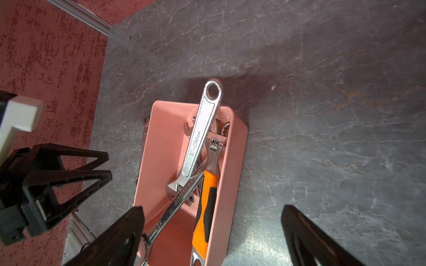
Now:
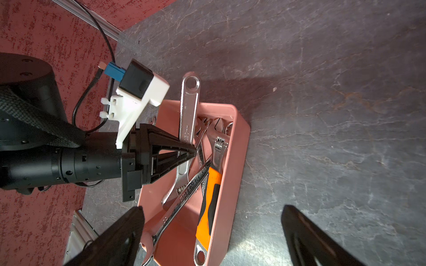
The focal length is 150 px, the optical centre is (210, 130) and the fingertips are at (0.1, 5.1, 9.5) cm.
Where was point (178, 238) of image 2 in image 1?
[173, 244]
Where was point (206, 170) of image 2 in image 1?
[202, 173]
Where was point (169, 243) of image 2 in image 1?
[164, 250]
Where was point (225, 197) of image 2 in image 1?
[223, 200]
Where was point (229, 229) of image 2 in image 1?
[228, 233]
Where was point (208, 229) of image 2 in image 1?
[205, 236]
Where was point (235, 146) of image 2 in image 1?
[233, 147]
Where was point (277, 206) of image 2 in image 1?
[277, 210]
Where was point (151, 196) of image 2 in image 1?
[147, 198]
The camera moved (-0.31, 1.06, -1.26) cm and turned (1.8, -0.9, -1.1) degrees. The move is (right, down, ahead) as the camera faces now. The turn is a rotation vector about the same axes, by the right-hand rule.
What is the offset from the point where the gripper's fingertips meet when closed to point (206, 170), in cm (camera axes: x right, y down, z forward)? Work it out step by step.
Match in image 1: (202, 173)
Lens distortion: small
Without the rotation = (202, 173) rotated by (-1.8, 0.9, 1.1) degrees = (203, 178)
Parallax in y = 178 - 170 = 8 px, too small to triangulate
Depth by eye ≈ 26.9 cm
Right of the camera ≈ -0.7 cm
Down from the camera ≈ 6.7 cm
From the fingertips = (right, down, depth) - fingertips = (-0.7, 6.7, 26.9) - (0.1, 5.1, 9.5) = (-0.8, 1.6, 17.4) cm
Would closing now pinch that exact spot? no
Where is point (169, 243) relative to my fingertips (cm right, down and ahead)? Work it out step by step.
Match in image 1: (164, 250)
Lens distortion: small
Without the rotation = (164, 250) rotated by (-1.8, 0.9, 1.1) degrees = (163, 256)
Parallax in y = 256 - 243 = 13 px
Pixels from centre = 256 - 130 = 126 px
Depth = (focal length · move down - pixels from centre · move ahead) / parallax = (150 · 1.06 - 126 · (-1.26)) / 13 = (159 - (-158.76)) / 13 = 317.76 / 13 = 24.4 cm
Right of the camera ≈ -6.7 cm
Down from the camera ≈ 17.2 cm
From the fingertips = (right, down, depth) - fingertips = (-6.7, 17.2, 24.4) - (0.1, 5.1, 9.5) = (-6.8, 12.1, 14.9) cm
Would closing now pinch that exact spot? no
